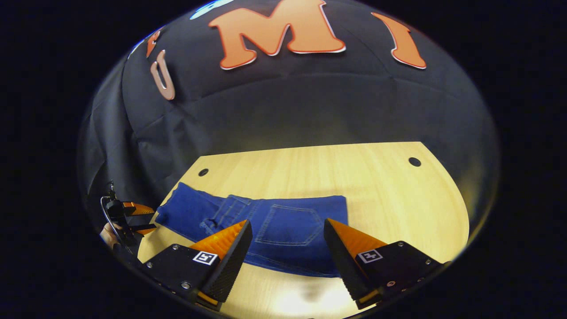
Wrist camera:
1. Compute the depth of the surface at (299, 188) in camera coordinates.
40.2 cm
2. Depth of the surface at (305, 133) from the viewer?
51.6 cm
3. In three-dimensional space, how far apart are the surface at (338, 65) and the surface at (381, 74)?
14.3 cm
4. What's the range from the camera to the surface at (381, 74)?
27.1 cm
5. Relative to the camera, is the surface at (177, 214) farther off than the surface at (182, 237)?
yes
